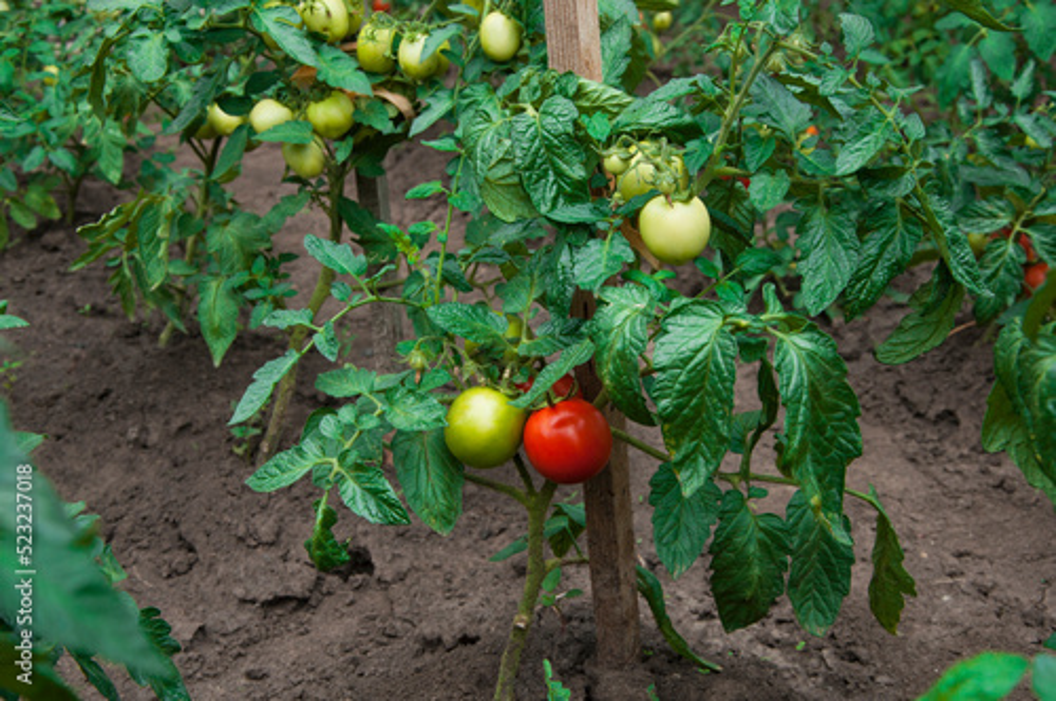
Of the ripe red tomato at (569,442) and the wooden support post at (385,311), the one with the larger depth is the wooden support post.
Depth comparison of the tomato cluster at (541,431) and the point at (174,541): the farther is the point at (174,541).
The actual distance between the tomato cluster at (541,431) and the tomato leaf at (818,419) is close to 0.21 meters.
